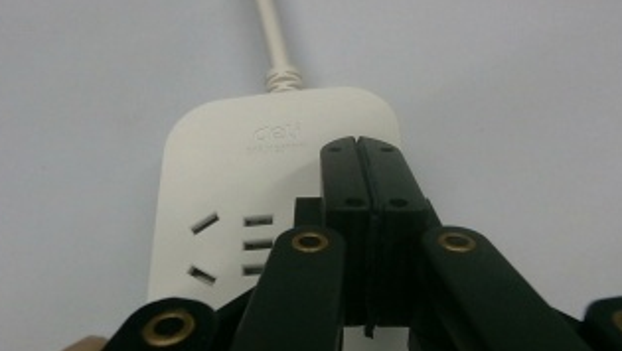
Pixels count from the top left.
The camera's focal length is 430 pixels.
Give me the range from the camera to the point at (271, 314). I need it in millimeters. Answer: 60
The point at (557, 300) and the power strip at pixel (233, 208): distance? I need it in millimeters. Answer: 98
